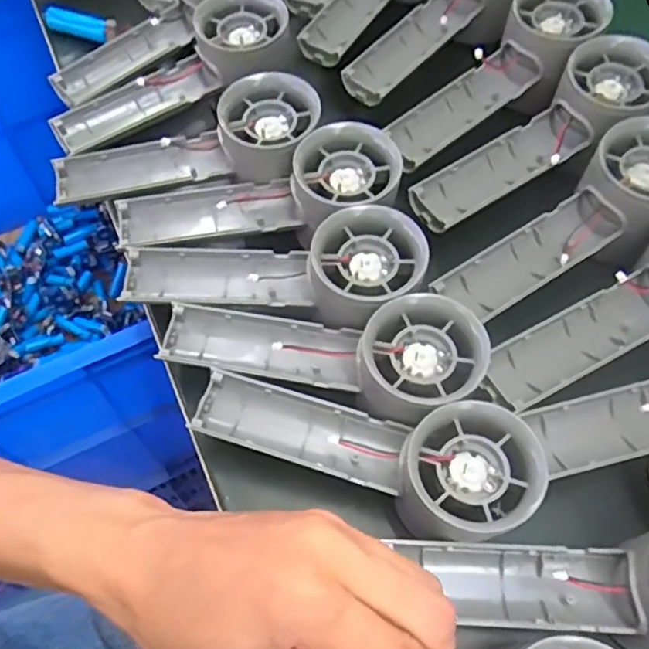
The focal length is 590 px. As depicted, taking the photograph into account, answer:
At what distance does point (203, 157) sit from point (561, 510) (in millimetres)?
294

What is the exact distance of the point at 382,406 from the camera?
28.9 centimetres

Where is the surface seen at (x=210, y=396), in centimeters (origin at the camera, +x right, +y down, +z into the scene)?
(-5.8, 3.7, 29.5)

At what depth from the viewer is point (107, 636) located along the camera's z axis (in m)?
0.383

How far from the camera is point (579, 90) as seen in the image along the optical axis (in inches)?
14.55

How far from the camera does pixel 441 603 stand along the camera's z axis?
0.624 ft

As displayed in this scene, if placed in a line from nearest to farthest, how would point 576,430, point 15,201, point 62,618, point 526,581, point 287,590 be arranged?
point 287,590
point 526,581
point 576,430
point 62,618
point 15,201

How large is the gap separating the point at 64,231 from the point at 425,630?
80.0cm

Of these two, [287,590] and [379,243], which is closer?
[287,590]

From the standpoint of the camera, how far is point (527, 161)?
380mm

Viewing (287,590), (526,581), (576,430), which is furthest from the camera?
(576,430)

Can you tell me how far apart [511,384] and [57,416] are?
429mm

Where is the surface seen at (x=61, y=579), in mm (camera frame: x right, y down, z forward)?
(-100, 97, 209)

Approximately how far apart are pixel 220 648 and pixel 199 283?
0.680 feet

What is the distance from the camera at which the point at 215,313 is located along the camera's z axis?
12.30 inches

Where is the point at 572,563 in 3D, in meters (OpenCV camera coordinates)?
(0.109, 0.106, 0.259)

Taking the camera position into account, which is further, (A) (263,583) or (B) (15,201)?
(B) (15,201)

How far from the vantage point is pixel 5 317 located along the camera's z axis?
77.7 centimetres

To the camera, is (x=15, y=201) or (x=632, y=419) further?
(x=15, y=201)

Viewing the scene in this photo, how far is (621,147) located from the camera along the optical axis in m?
0.347

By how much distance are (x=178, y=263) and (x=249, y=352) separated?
0.216 feet

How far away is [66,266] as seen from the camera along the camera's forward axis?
83.0 cm

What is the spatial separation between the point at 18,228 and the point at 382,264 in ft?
2.409
